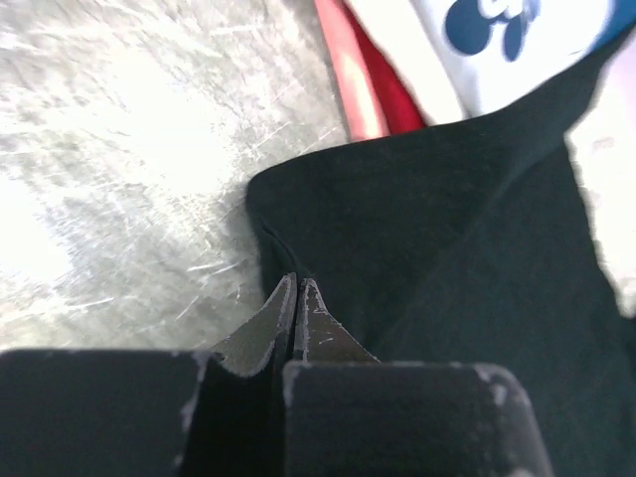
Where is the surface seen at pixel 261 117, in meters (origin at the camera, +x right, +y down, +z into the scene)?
(-0.038, -0.085, 0.267)

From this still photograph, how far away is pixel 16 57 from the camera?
21.0 cm

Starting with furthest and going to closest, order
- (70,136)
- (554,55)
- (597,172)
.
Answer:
(597,172) → (554,55) → (70,136)

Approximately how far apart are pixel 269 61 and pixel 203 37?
4.5 centimetres

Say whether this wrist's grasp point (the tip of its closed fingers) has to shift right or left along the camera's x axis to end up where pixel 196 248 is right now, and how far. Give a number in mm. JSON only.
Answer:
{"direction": "left", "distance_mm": 75}

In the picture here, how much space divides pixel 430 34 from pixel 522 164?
0.366 ft

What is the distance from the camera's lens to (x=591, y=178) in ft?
1.364

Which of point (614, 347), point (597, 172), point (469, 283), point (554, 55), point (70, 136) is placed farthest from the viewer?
point (614, 347)

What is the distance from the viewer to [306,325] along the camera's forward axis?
0.096m

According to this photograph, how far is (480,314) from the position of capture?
36.0cm

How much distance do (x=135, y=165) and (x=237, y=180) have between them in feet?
0.209

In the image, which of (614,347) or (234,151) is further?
(614,347)

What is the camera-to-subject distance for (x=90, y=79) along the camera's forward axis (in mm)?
224

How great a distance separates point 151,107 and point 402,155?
0.164m

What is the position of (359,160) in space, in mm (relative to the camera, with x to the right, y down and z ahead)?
(29, -55, 264)

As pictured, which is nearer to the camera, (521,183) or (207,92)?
(207,92)

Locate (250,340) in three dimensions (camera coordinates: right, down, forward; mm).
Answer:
(-14, 22, 86)

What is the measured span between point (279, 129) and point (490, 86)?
0.449ft

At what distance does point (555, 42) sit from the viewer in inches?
9.58

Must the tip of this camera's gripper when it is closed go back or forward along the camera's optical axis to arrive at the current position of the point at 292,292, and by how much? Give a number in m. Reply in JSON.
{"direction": "back", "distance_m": 0.024}

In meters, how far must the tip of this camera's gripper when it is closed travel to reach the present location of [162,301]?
0.146

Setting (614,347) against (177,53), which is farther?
(614,347)

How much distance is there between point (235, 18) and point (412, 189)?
0.530 ft

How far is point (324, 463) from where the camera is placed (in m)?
0.028

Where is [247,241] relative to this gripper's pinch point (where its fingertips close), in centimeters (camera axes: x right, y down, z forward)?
(-4.2, -1.7, 12.5)

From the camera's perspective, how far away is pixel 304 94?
0.907ft

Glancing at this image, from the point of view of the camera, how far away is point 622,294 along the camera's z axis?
1.533ft
